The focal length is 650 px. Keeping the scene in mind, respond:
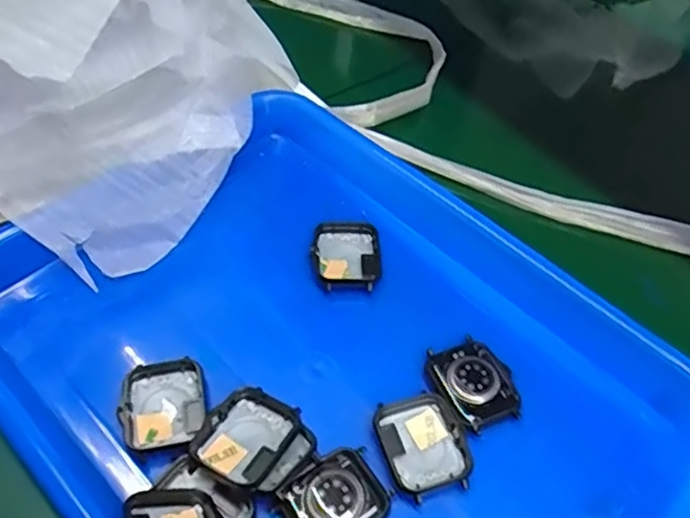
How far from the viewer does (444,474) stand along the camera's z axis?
29.0 centimetres

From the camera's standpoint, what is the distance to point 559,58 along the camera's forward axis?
34.32 inches

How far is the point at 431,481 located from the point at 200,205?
7.68 inches

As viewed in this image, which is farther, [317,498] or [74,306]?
[74,306]

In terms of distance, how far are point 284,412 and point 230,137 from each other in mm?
170

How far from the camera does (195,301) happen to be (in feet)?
1.50

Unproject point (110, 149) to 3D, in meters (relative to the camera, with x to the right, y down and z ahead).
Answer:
(-0.136, -0.064, 0.377)

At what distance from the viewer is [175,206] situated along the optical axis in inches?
14.46

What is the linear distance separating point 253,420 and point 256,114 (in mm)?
205

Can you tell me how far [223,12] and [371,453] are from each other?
261 millimetres

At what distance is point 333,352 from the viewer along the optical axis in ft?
1.11

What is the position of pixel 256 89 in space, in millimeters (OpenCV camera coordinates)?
(-56, -108, 416)

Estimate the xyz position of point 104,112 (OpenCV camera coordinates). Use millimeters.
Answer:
(-131, -80, 355)

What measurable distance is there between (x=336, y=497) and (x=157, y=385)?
0.338 feet

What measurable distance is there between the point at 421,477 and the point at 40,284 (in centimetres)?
23.6

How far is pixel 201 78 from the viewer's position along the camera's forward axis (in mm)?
382

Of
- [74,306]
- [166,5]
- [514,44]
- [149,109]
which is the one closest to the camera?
[166,5]

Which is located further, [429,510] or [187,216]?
[187,216]

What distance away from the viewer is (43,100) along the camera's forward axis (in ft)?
1.08

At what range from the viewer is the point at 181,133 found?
1.229 ft

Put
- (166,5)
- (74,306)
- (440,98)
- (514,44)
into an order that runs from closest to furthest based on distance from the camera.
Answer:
(166,5) → (74,306) → (514,44) → (440,98)

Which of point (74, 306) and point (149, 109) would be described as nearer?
point (149, 109)

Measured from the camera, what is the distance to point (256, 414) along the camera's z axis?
0.30 metres
